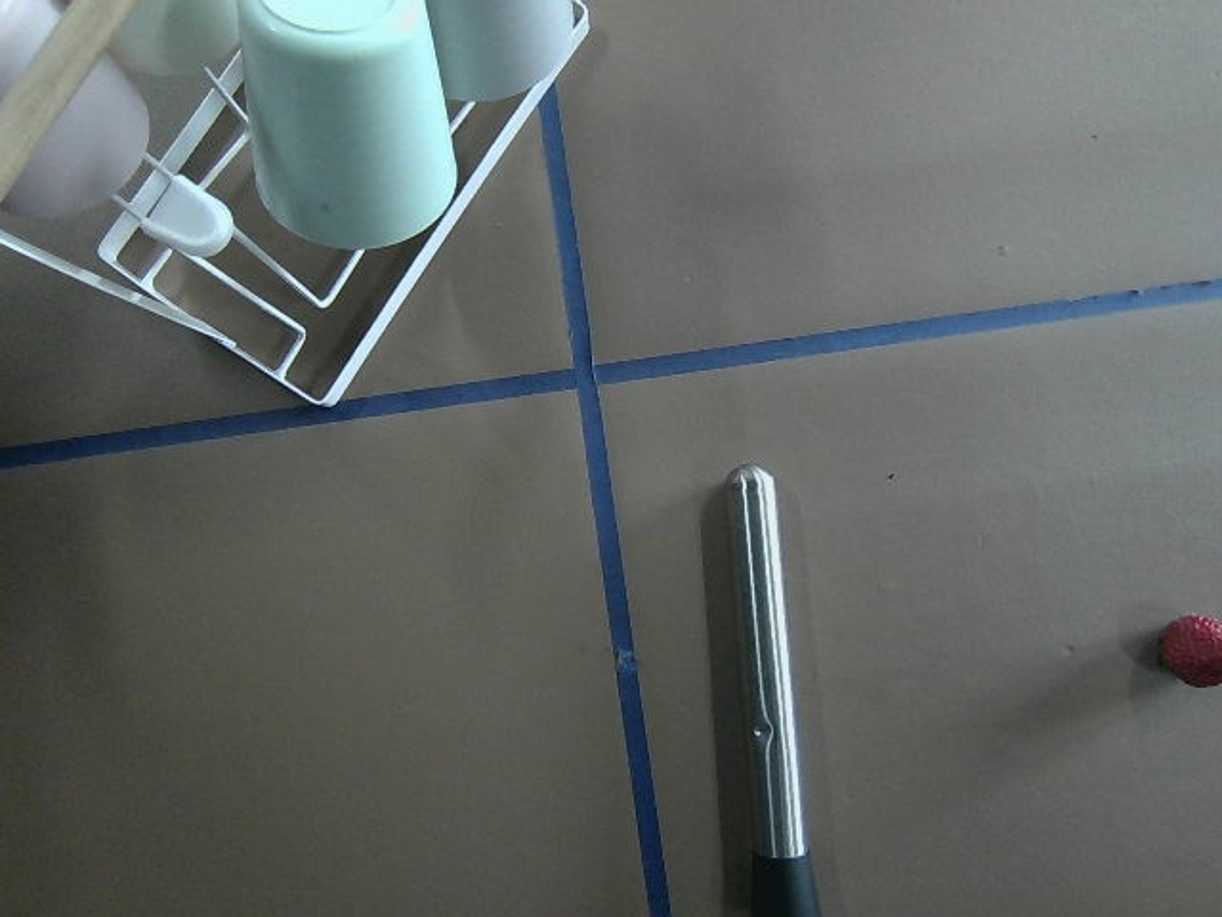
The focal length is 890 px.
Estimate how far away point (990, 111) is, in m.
0.425
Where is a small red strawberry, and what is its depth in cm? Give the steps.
Location: (1190, 644)
Edge pixels: (1191, 616), (1191, 684)
Apparent span = 684 - 616 = 68 px
Actual span: about 3.0 cm
Distance = focal length * actual span / apparent span = 890 * 3.0 / 68 = 39.3 cm
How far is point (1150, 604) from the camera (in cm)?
41.2
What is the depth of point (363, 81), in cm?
27.7
